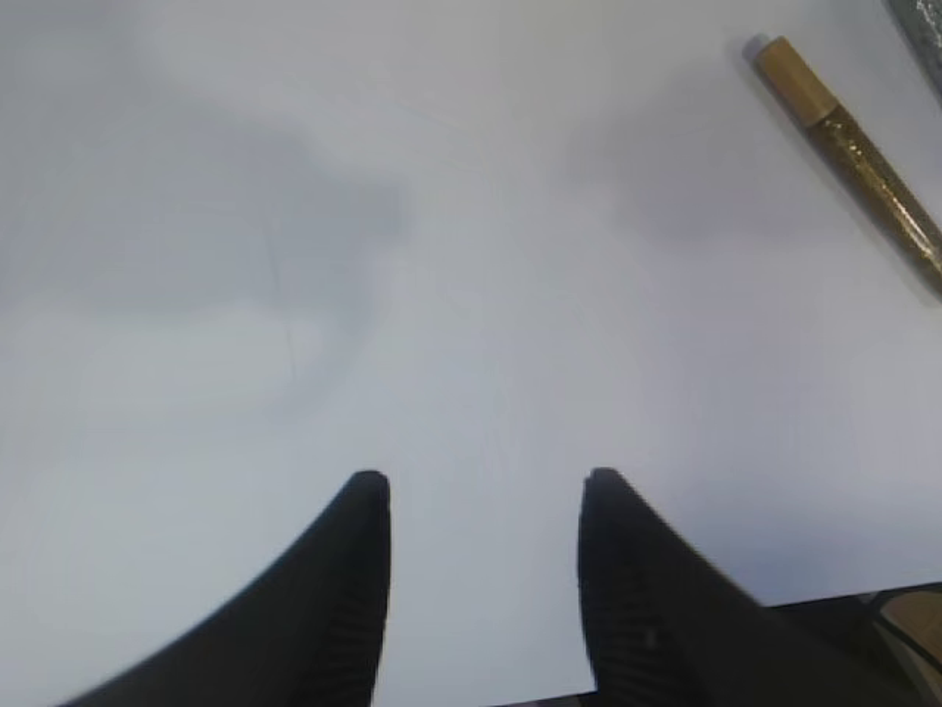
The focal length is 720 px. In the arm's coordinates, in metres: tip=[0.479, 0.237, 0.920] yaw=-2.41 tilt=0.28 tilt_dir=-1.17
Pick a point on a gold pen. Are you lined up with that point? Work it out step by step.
Gold pen: at (832, 128)
Spot straight below the gripper: (442, 375)
Gap right in the image ≈ 0.132 m
Gap up in the image ≈ 0.087 m
Image right, in the arm's axes = (cos(yaw), sin(yaw)) = (cos(-2.41), sin(-2.41)) = (-0.744, -0.668)
Image up, in the arm's axes = (-sin(yaw), cos(yaw)) = (0.668, -0.744)
Move = gap right · image right + gap up · image up = 0.132 · (-0.744, -0.668) + 0.087 · (0.668, -0.744) = (-0.040, -0.153) m
Target = tip + move = (0.479, 0.237) + (-0.040, -0.153) = (0.439, 0.084) m
Length of the move = √((-0.040)² + (-0.153)²) = 0.158 m
Lined up (within 0.02 m)? 0.158 ≥ 0.02, so no
